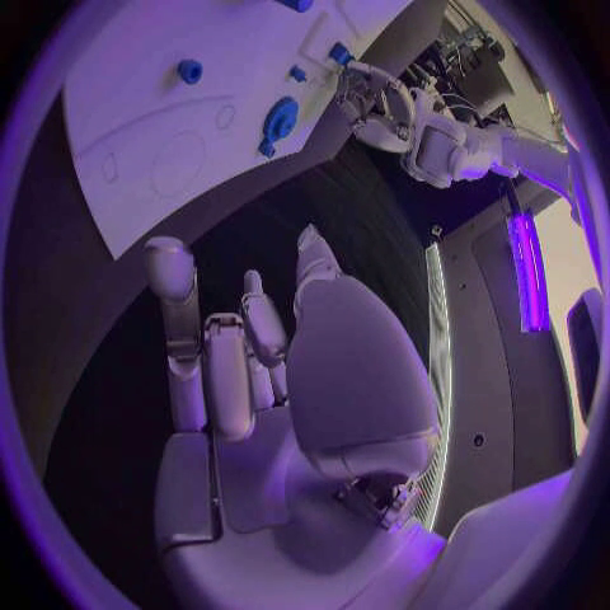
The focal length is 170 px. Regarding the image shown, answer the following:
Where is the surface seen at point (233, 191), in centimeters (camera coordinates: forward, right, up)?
(26.5, -11.8, 16.1)

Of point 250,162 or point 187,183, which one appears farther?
point 250,162

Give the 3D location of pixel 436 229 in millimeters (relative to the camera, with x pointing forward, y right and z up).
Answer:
(2190, 2246, 996)

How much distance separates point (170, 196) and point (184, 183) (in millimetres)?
19

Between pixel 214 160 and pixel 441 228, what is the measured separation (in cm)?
327.4

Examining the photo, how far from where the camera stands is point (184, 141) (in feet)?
0.356

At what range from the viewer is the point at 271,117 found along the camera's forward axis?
0.171 m

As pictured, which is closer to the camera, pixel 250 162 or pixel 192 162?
pixel 192 162

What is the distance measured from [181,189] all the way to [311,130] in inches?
11.85

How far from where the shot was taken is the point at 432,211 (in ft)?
6.908

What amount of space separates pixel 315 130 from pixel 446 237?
306.2 cm

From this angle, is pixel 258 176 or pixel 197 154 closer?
pixel 197 154

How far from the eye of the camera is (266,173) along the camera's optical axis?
316mm

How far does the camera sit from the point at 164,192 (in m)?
0.128

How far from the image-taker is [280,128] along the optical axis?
0.190 metres

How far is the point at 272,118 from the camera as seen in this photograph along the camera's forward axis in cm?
17.2

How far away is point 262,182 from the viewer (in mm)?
331

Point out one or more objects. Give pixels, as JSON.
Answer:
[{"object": "bright light strip", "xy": [524, 254]}]
